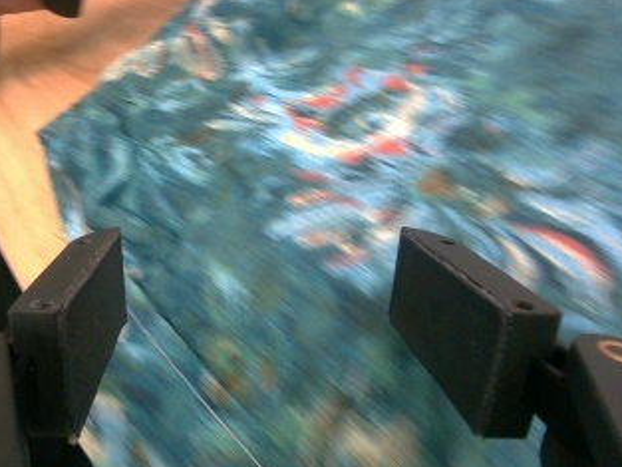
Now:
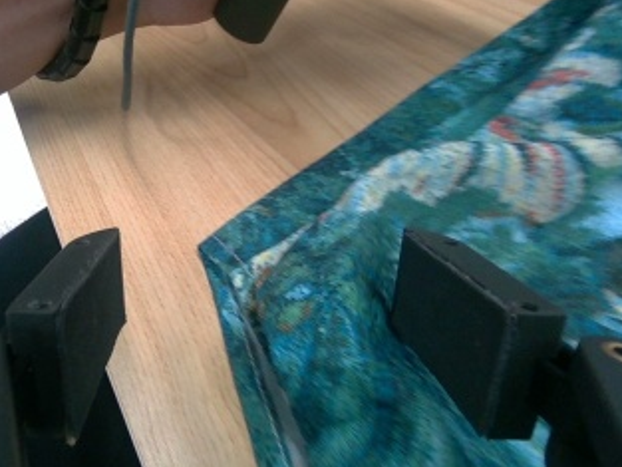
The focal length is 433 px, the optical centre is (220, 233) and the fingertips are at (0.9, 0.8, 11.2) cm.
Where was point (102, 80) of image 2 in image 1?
out of view
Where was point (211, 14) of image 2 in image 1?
[42, 4]
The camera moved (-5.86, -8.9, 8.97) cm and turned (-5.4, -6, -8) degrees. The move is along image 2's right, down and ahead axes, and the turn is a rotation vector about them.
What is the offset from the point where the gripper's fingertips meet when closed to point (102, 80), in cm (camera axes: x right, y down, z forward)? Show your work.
Same point in image 1: out of view, so can't triangulate
Depth by eye ≈ 21.4 cm
Right of the camera = (x − centre x) × depth / focal length = (102 − 220) × 21.4 / 433 = -5.8 cm
Down from the camera = (y − centre y) × depth / focal length = (80 − 233) × 21.4 / 433 = -7.6 cm
Offset = (right, down, depth) − fingertips = (-5.8, -7.6, 21.4) − (0.9, 0.8, 11.2) = (-6.7, -8.4, 10.2) cm
Between the fingers? no
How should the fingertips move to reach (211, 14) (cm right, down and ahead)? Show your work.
Same point in image 1: (42, 4)
Lens distortion: small
Without the rotation = (42, 4) rotated by (5.4, 6, 8) degrees = (121, -63)
Parallax in x = 121 − 211 = -90 px
Pixels from centre = 121 − 220 = -99 px
Depth = (focal length × move right − pixels from centre × move ahead) / parallax = (433 × (-5.86) − (-99) × 8.97) / (-90) = (-2537.38 − (-888.03)) / (-90) = -1649.35 / (-90) = 18.3 cm
Right of the camera = (x − centre x) × depth / focal length = (211 − 220) × 18.3 / 433 = -0.4 cm
Down from the camera = (y − centre y) × depth / focal length = (14 − 233) × 18.3 / 433 = -9.3 cm
Offset = (right, down, depth) − fingertips = (-0.4, -9.3, 18.3) − (0.9, 0.8, 11.2) = (-1.3, -10.1, 7.1) cm
Between the fingers? no
